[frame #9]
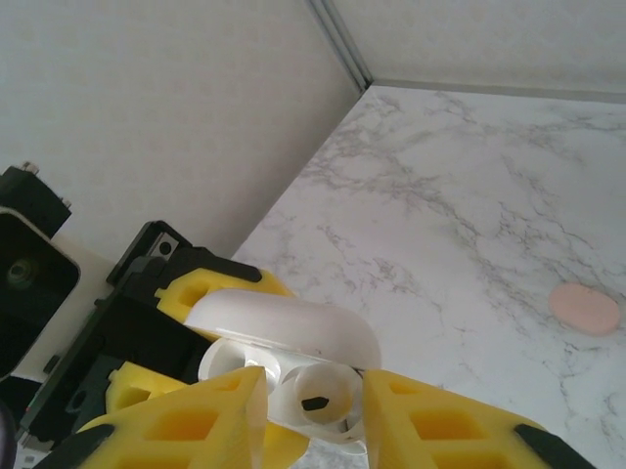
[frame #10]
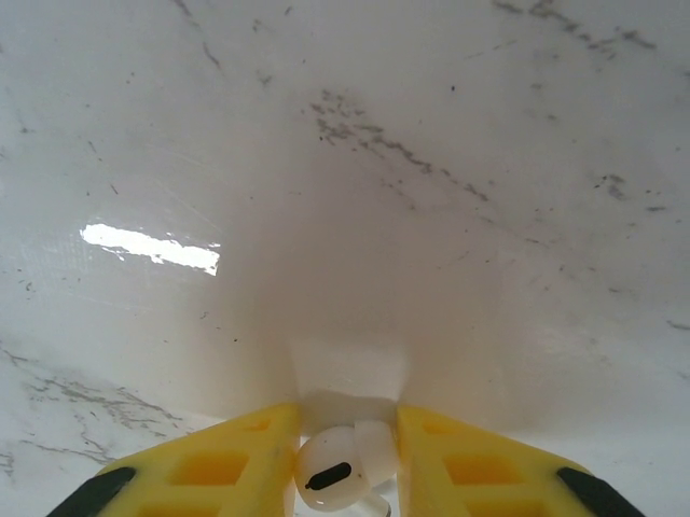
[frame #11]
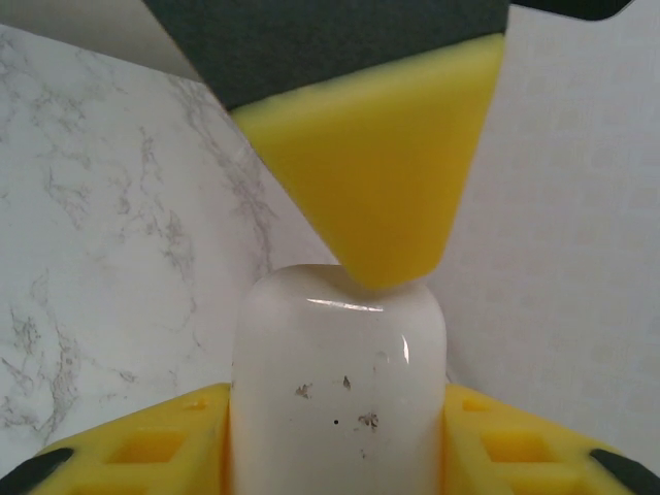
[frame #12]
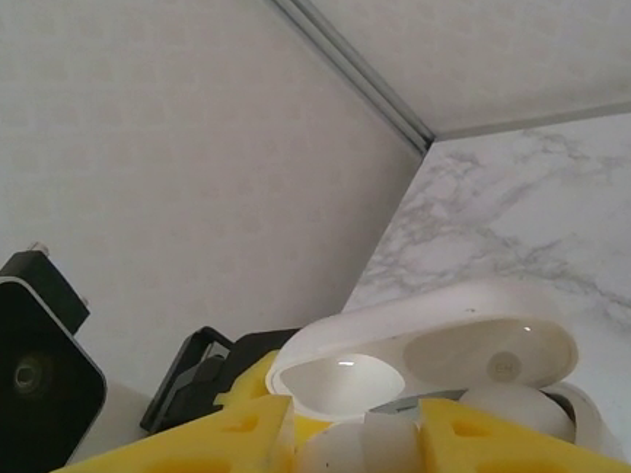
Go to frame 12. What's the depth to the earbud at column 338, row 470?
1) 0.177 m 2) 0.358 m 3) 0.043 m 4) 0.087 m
4
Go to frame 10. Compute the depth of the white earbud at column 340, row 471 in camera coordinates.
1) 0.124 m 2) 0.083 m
2
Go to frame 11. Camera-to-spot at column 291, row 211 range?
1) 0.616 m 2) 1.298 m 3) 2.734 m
1
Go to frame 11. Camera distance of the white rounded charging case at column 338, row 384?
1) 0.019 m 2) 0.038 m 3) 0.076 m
3
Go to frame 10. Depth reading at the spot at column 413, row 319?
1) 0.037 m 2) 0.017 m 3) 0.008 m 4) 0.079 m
4
